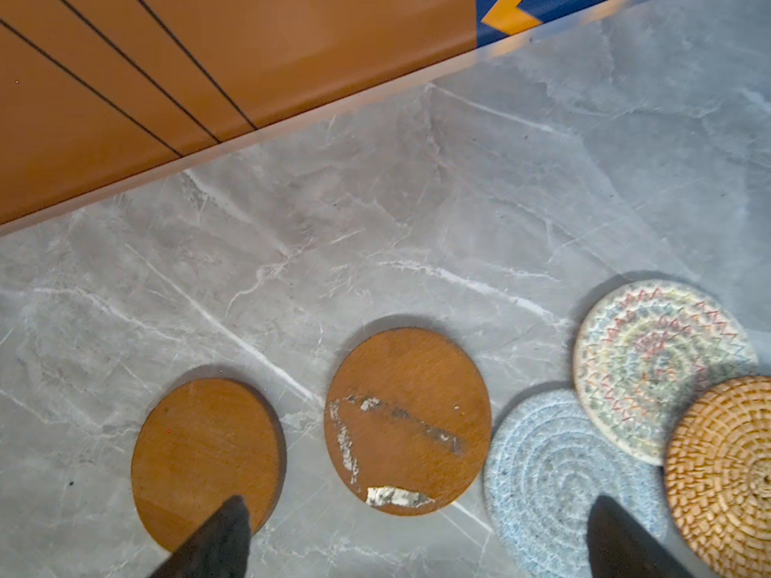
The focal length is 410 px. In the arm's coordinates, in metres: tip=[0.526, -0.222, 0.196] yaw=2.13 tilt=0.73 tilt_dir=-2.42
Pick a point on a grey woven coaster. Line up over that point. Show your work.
Grey woven coaster: at (553, 464)
Spot straight below the gripper: (455, 445)
Gap right in the picture ≈ 0.059 m
Gap up in the picture ≈ -0.011 m
Picture right, in the arm's axes = (cos(yaw), sin(yaw)) = (cos(2.13), sin(2.13)) = (-0.531, 0.848)
Picture up, in the arm's axes = (-sin(yaw), cos(yaw)) = (-0.848, -0.531)
Move = gap right × picture right + gap up × picture up = 0.059 × (-0.531, 0.848) + (-0.011) × (-0.848, -0.531) = (-0.022, 0.056) m
Target = tip + move = (0.526, -0.222) + (-0.022, 0.056) = (0.504, -0.166) m
Length of the move = √((-0.022)² + 0.056²) = 0.060 m
Already lined up (within 0.02 m)? 0.060 ≥ 0.02, so no
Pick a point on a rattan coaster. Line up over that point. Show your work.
Rattan coaster: at (764, 466)
Spot straight below the gripper: (455, 445)
Gap right in the picture ≈ 0.173 m
Gap up in the picture ≈ -0.010 m
Picture right, in the arm's axes = (cos(yaw), sin(yaw)) = (cos(2.13), sin(2.13)) = (-0.531, 0.848)
Picture up, in the arm's axes = (-sin(yaw), cos(yaw)) = (-0.848, -0.531)
Move = gap right × picture right + gap up × picture up = 0.173 × (-0.531, 0.848) + (-0.010) × (-0.848, -0.531) = (-0.083, 0.152) m
Target = tip + move = (0.526, -0.222) + (-0.083, 0.152) = (0.443, -0.070) m
Length of the move = √((-0.083)² + 0.152²) = 0.173 m
Already lined up (within 0.02 m)? 0.173 ≥ 0.02, so no
